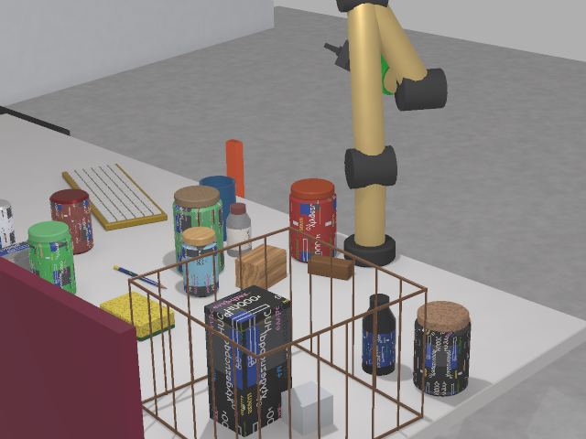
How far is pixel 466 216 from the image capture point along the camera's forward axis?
165.24 inches

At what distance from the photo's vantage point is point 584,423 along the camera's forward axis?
9.367 feet

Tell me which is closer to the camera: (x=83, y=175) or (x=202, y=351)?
(x=202, y=351)

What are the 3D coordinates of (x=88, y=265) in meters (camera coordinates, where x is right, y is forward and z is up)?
(-0.380, 2.063, -0.086)

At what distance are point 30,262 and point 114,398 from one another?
0.830 meters

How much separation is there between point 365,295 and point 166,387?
1.474 ft

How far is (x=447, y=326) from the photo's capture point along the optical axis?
156.6 cm

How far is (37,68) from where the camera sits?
582.5 centimetres

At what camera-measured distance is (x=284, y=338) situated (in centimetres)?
152.5

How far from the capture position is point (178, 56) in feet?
21.846

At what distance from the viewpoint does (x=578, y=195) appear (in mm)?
4386

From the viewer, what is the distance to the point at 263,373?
1512 millimetres

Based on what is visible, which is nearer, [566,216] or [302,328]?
[302,328]

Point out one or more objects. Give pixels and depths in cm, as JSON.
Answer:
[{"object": "jar", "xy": [312, 218], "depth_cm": 201.5}, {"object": "keyboard", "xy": [114, 197], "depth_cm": 234.8}]

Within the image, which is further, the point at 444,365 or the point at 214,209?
the point at 214,209

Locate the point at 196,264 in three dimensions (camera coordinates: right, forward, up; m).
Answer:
(-0.165, 1.900, -0.078)

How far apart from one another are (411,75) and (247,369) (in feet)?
2.422

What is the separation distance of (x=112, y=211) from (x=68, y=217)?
0.657ft
